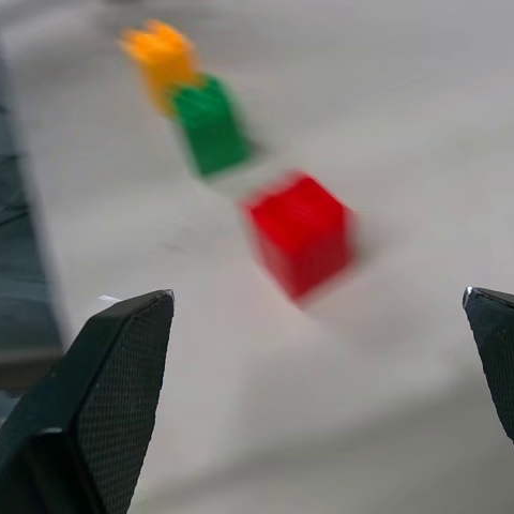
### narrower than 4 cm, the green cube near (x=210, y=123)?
yes

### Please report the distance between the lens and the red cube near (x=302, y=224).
15.5 cm

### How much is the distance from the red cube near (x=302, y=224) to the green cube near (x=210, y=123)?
8.7 cm

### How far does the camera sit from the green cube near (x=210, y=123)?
20.9 cm

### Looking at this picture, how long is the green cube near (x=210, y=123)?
4.3 cm

